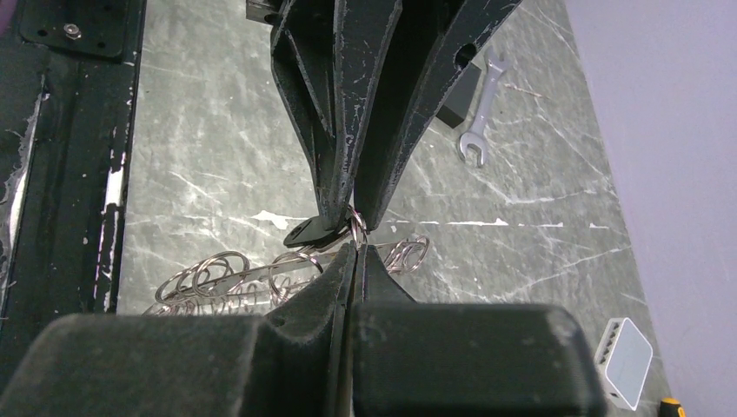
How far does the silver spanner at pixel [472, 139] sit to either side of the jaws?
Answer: 13.5 centimetres to the right
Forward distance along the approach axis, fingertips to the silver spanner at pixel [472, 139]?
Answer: about 31.6 centimetres
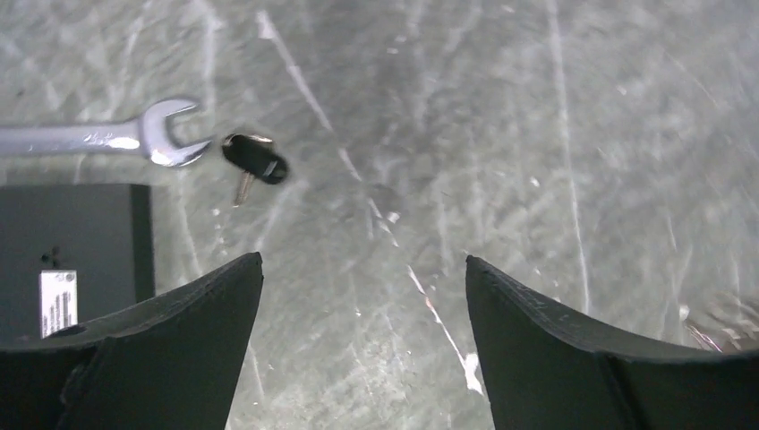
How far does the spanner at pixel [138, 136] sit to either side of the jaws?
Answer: 16.2 centimetres to the left
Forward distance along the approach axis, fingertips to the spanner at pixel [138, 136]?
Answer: about 12.9 centimetres
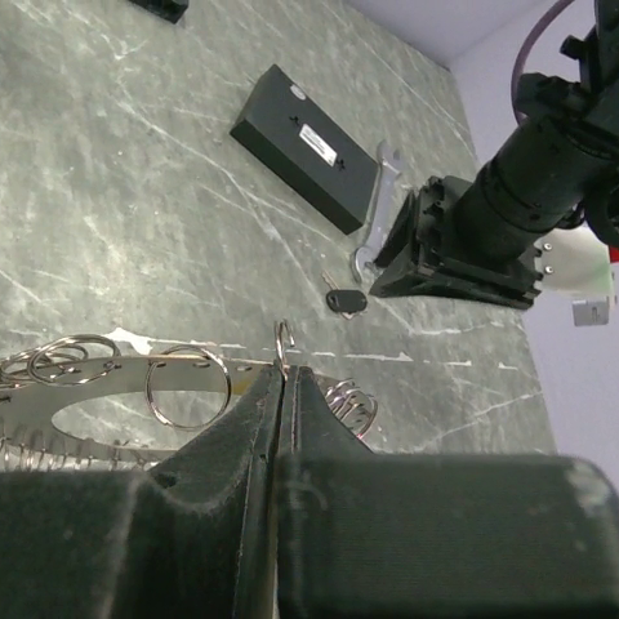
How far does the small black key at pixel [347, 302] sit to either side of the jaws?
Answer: 4.0 centimetres to the right
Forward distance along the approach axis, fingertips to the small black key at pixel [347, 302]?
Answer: about 27.2 centimetres
